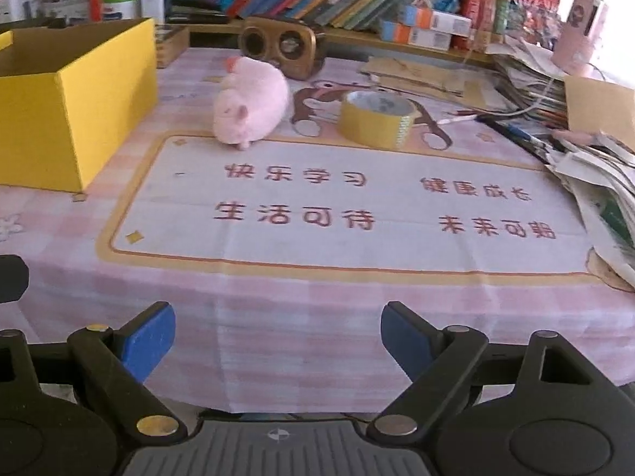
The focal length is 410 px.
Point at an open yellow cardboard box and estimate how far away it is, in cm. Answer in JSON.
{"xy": [30, 111], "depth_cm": 29.0}
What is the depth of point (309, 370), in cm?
30.7
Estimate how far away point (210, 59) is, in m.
0.669
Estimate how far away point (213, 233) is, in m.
0.315
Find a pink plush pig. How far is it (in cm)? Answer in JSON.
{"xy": [249, 108], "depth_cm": 38.9}
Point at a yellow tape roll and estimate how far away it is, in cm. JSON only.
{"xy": [377, 117], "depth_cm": 42.1}
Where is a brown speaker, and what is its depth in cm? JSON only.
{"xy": [283, 46], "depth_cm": 57.8}
